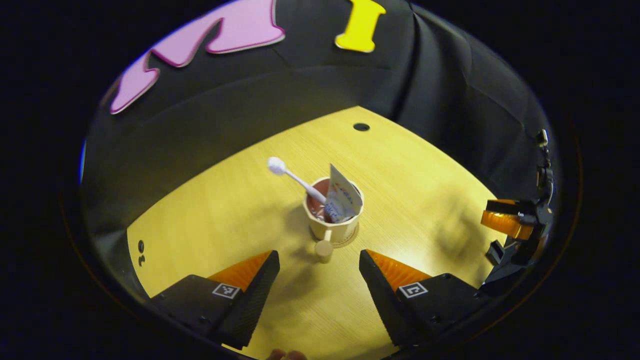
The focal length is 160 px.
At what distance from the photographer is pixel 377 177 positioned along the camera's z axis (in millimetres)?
346

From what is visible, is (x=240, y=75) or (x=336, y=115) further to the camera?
(x=336, y=115)

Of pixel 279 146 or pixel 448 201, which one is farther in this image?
pixel 279 146

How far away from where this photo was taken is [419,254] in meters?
0.233

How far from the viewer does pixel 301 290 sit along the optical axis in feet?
0.700

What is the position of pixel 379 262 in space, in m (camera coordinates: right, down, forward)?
(0.050, 0.073, 0.110)

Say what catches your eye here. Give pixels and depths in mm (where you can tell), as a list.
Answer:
- wooden desktop (210, 225): 285 mm
- white toothbrush (292, 176)
- white toothpaste tube (345, 199)
- thin round coaster (346, 242): 264 mm

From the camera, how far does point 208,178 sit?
362mm

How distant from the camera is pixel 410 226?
0.272 m

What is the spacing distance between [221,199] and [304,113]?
0.336 m

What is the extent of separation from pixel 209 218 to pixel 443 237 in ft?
1.691

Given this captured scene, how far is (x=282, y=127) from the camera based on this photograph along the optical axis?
411 mm

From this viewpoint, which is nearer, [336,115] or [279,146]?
[279,146]

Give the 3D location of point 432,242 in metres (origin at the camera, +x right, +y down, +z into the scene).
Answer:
(0.227, 0.135, 0.242)

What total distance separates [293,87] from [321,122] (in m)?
0.189

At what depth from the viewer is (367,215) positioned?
29.5cm

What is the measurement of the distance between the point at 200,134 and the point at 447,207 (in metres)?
0.593

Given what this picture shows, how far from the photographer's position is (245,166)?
1.252 feet
